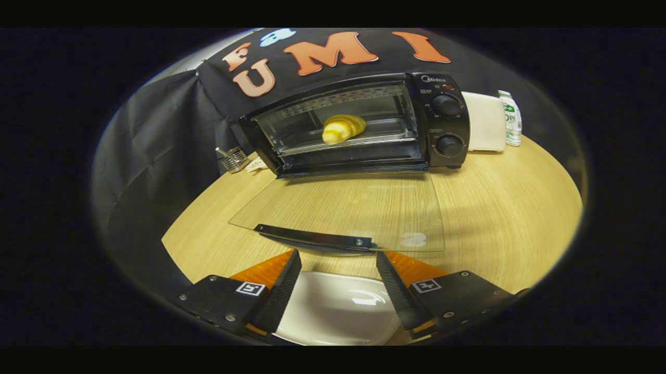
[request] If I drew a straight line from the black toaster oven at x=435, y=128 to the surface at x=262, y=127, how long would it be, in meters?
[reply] About 0.29 meters.
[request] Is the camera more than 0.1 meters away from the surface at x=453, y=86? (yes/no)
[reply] Yes.
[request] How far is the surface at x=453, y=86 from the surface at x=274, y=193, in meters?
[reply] About 0.38 meters.
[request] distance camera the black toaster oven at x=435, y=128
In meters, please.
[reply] About 0.19 meters.
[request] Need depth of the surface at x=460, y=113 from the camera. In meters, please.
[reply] About 0.15 meters.
